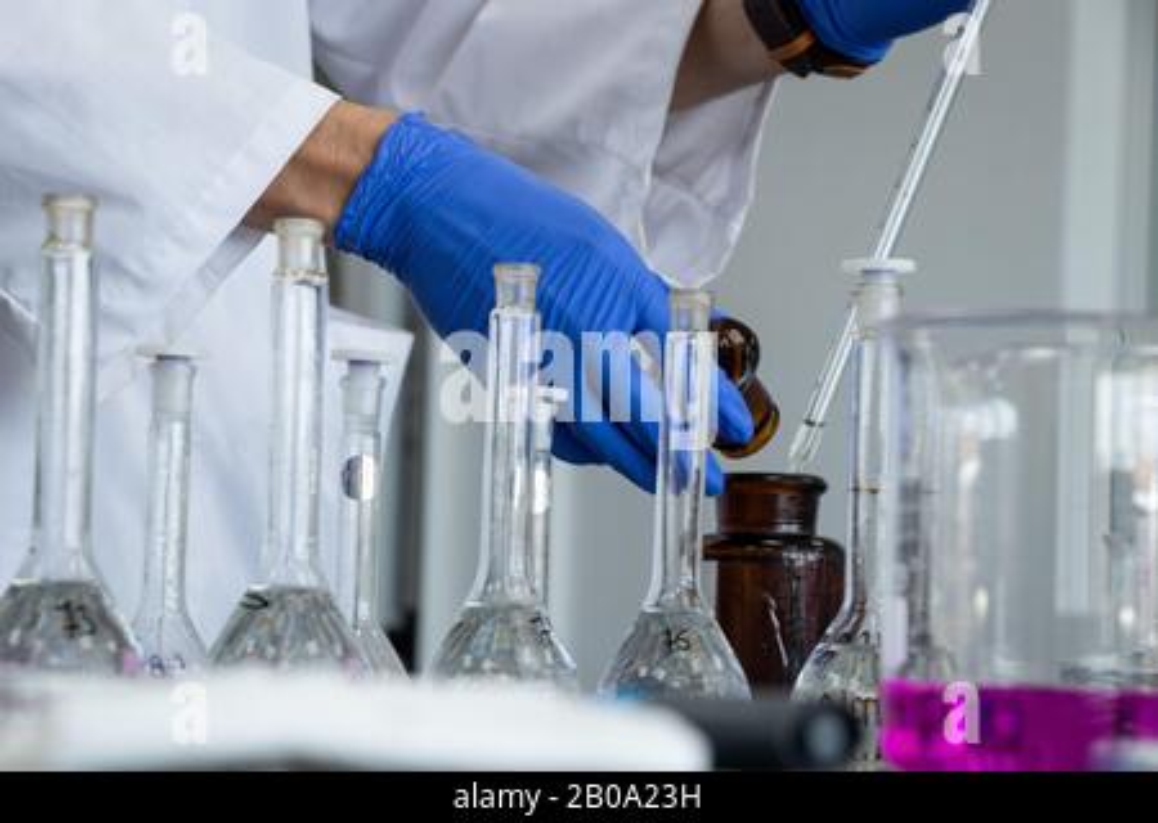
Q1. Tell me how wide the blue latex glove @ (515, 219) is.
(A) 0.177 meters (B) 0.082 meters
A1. B

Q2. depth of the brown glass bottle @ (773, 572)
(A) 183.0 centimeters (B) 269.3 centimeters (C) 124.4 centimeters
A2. C

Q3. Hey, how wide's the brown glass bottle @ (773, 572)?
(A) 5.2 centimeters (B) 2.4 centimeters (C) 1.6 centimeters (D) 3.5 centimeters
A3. A

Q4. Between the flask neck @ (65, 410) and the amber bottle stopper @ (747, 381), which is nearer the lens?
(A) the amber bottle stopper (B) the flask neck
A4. B

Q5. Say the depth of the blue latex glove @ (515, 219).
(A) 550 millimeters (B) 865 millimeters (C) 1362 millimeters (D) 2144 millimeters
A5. C

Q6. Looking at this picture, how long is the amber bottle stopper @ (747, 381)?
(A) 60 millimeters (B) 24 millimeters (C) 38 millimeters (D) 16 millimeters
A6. A

